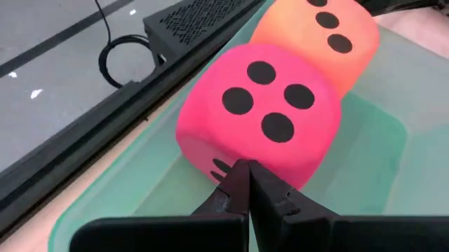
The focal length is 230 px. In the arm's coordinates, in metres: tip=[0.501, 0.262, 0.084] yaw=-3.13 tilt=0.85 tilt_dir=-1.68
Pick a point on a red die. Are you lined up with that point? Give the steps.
Red die: at (259, 115)
Going straight down, the gripper lands at: (247, 168)
Offset right in the image ≈ 0.004 m
Offset up in the image ≈ 0.022 m
Image right, in the arm's axes = (cos(yaw), sin(yaw)) = (cos(-3.13), sin(-3.13)) = (-1.000, -0.012)
Image up, in the arm's axes = (-sin(yaw), cos(yaw)) = (0.012, -1.000)
Move = offset right × image right + offset up × image up = 0.004 × (-1.000, -0.012) + 0.022 × (0.012, -1.000) = (-0.004, -0.022) m
New position = tip + move = (0.501, 0.262) + (-0.004, -0.022) = (0.497, 0.240) m
Length of the move = √((-0.004)² + (-0.022)²) = 0.022 m
Lined up (within 0.02 m)? 0.022 ≥ 0.02, so no
